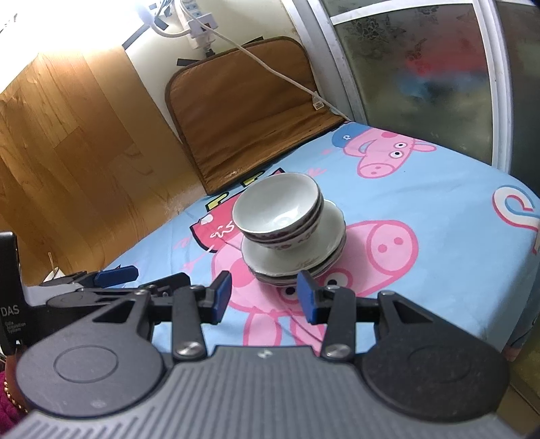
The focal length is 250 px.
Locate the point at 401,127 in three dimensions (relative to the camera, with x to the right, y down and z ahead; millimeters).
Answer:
(359, -230, 551)

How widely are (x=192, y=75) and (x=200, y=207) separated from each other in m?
0.303

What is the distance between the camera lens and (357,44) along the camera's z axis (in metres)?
0.475

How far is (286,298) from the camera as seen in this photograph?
250 millimetres

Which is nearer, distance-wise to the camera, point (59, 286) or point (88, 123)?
point (59, 286)

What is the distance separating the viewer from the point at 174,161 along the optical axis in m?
0.579

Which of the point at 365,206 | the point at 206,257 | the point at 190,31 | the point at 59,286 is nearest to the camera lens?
the point at 59,286

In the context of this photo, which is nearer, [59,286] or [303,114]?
[59,286]

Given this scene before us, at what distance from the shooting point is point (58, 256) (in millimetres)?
527

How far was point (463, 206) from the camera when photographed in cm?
22.7

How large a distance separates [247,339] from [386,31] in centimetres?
60.2

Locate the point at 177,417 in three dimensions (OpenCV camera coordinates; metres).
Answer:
(-0.016, 0.038, 0.034)

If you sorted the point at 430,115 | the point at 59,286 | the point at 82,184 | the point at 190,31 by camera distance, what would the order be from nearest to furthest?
the point at 59,286 → the point at 190,31 → the point at 430,115 → the point at 82,184

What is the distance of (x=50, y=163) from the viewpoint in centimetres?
43.8

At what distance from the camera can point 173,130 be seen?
0.547m

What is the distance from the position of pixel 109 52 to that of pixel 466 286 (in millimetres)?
724

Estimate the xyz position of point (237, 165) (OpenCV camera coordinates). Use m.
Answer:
(-0.061, -0.119, 0.585)

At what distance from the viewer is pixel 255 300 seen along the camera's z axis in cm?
26.5

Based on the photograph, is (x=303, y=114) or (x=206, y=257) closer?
(x=206, y=257)

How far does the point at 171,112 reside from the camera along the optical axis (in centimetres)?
51.5

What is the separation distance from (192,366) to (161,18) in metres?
0.650

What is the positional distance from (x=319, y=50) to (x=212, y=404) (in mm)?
722

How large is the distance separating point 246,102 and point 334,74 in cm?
26.7
